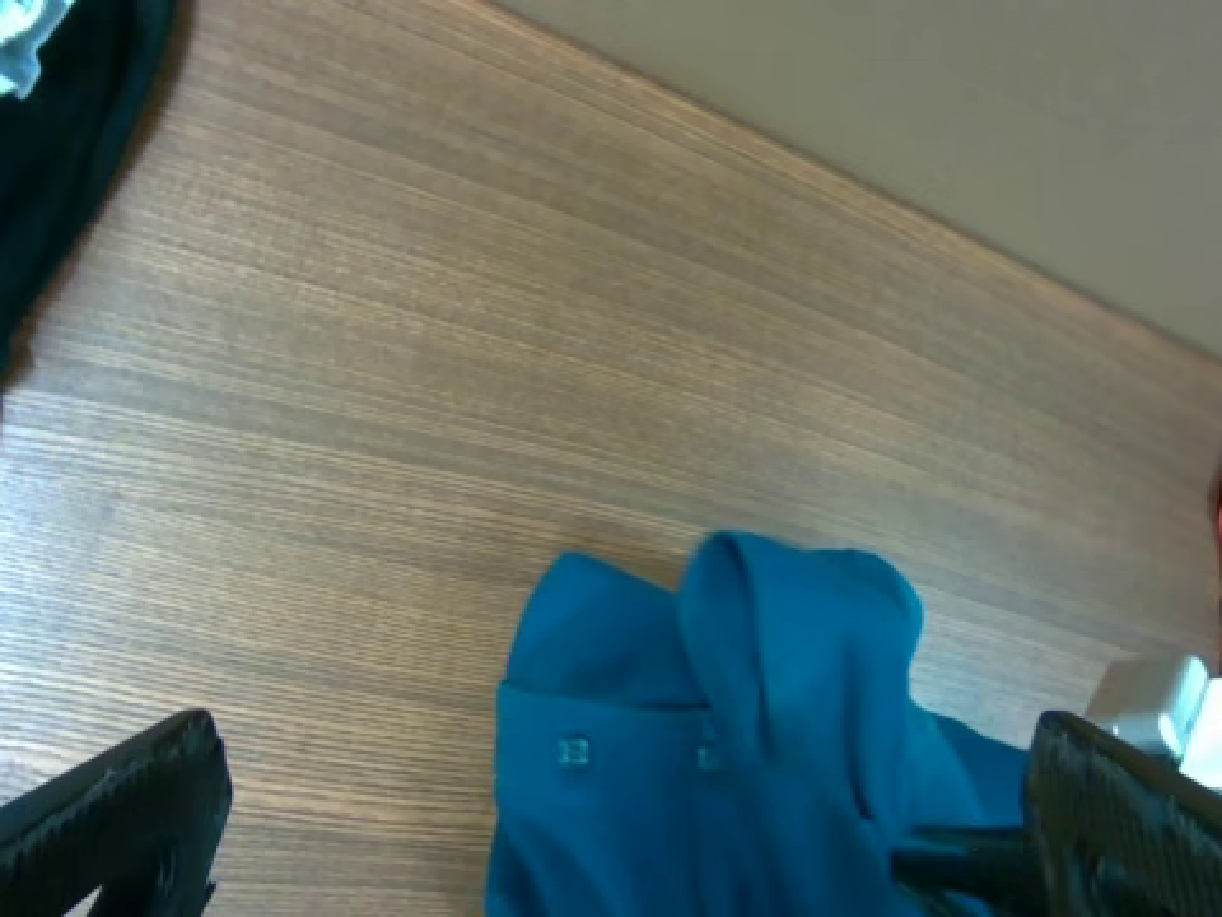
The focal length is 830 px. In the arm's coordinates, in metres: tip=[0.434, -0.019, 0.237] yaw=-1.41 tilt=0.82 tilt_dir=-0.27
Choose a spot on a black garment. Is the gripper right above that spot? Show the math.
Black garment: pixel (11, 179)
Spot straight below the gripper: (363, 708)
Offset right in the image: about -0.136 m
Offset up in the image: about 0.173 m
Image right, in the arm's axes = (cos(yaw), sin(yaw)) = (cos(-1.41), sin(-1.41)) = (0.160, -0.987)
Image up, in the arm's axes = (-sin(yaw), cos(yaw)) = (0.987, 0.160)
Move = offset right * image right + offset up * image up = -0.136 * (0.160, -0.987) + 0.173 * (0.987, 0.160) = (0.149, 0.162) m
New position = tip + move = (0.434, -0.019) + (0.149, 0.162) = (0.583, 0.143) m
Distance to move = sqrt(0.149^2 + 0.162^2) = 0.220 m
Lined up (within 0.02 m)? 0.220 >= 0.02, so no
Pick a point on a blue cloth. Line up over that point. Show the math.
Blue cloth: pixel (724, 760)
Spot straight below the gripper: (363, 708)
Offset right in the image: about 0.149 m
Offset up in the image: about -0.022 m
Image right, in the arm's axes = (cos(yaw), sin(yaw)) = (cos(-1.41), sin(-1.41)) = (0.160, -0.987)
Image up, in the arm's axes = (-sin(yaw), cos(yaw)) = (0.987, 0.160)
Move = offset right * image right + offset up * image up = 0.149 * (0.160, -0.987) + (-0.022) * (0.987, 0.160) = (0.002, -0.151) m
New position = tip + move = (0.434, -0.019) + (0.002, -0.151) = (0.436, -0.170) m
Distance to move = sqrt(0.002^2 + (-0.151)^2) = 0.151 m
Lined up before the move (within 0.02 m)? 0.151 >= 0.02, so no
